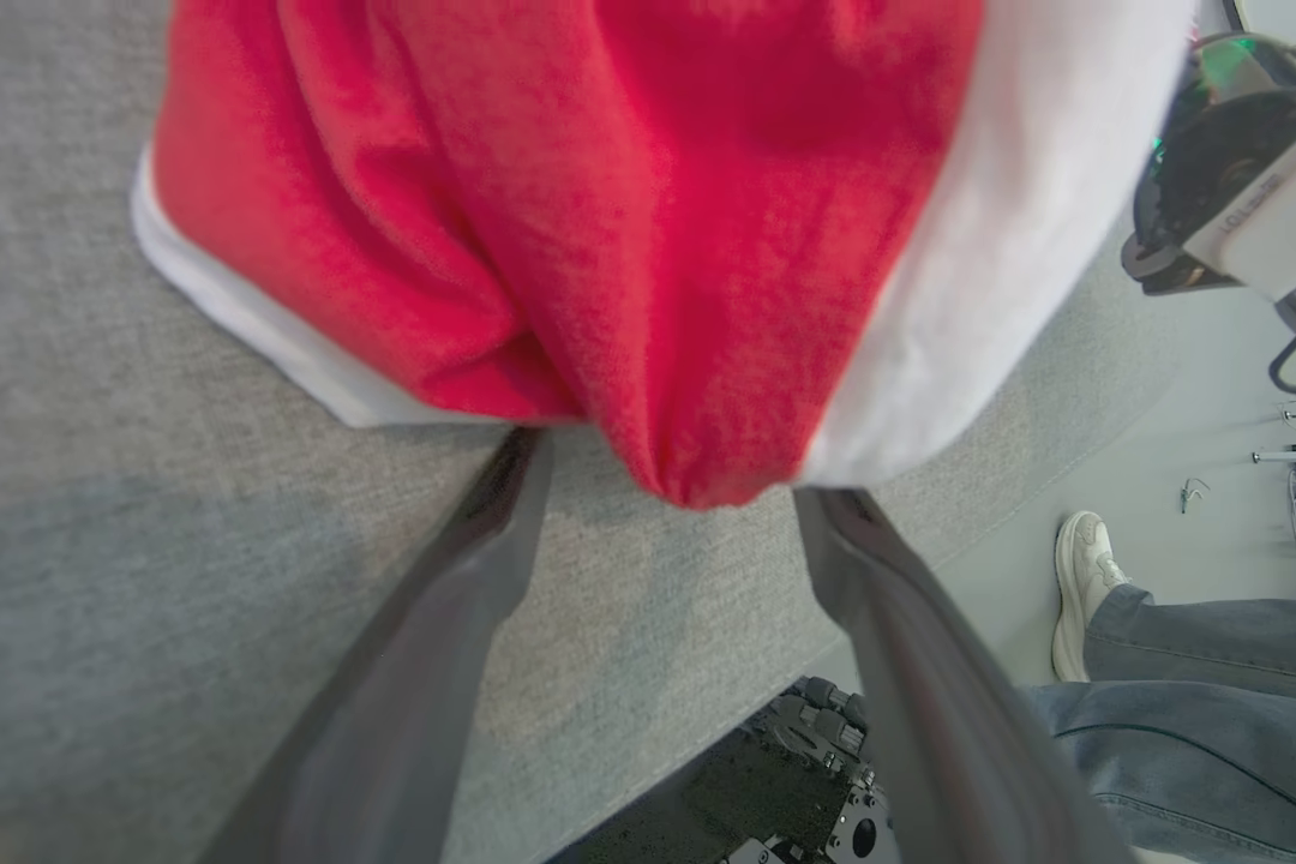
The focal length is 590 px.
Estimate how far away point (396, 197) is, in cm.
6.0
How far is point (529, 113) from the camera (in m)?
0.052
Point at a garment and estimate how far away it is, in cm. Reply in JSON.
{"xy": [1235, 733], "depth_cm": 49.8}
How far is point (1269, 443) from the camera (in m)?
1.850
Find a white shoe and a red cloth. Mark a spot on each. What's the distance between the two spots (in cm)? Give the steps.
White shoe: pixel (1091, 574), depth ≈ 85.6 cm
Red cloth: pixel (574, 199), depth ≈ 5.5 cm
Offset in the image plane ≈ 72.6 cm
Depth offset = 85.6 − 5.5 = 80.1 cm
Straight-line distance = √(offset in the image plane² + depth offset²) = √(72.6² + 80.1²) = 108.1 cm
